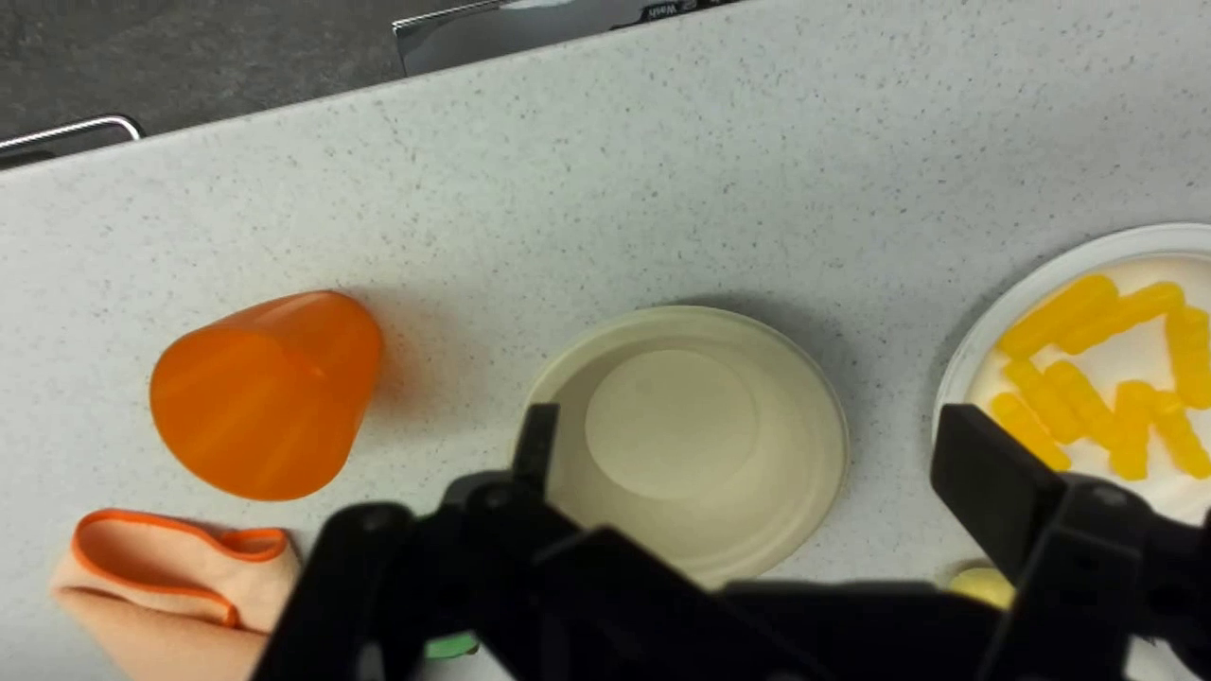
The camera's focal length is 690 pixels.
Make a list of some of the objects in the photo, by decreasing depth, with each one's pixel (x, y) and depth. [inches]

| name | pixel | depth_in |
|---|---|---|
| orange cloth | [165, 599] | 15.3 |
| beige bowl | [707, 437] | 14.1 |
| yellow object | [1186, 451] | 13.6 |
| yellow object | [1098, 421] | 13.4 |
| yellow food stick | [1060, 420] | 13.3 |
| yellow object | [1134, 399] | 13.2 |
| yellow object | [1151, 301] | 12.5 |
| yellow object | [1089, 297] | 12.4 |
| white plate | [1135, 258] | 12.1 |
| orange plastic cup | [269, 400] | 10.4 |

